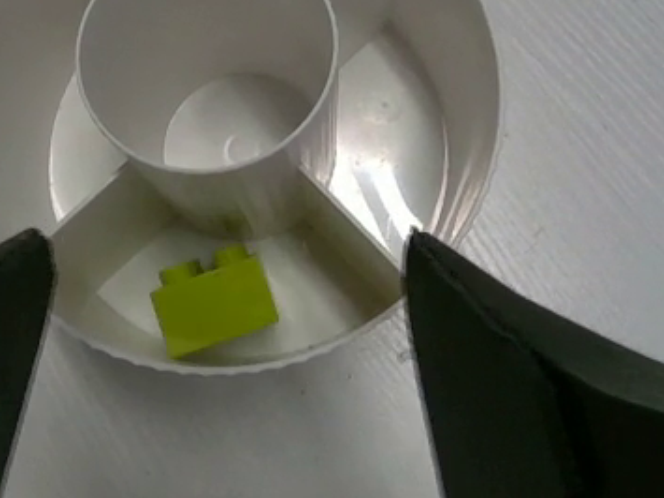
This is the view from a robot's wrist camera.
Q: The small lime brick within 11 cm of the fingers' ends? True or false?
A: true
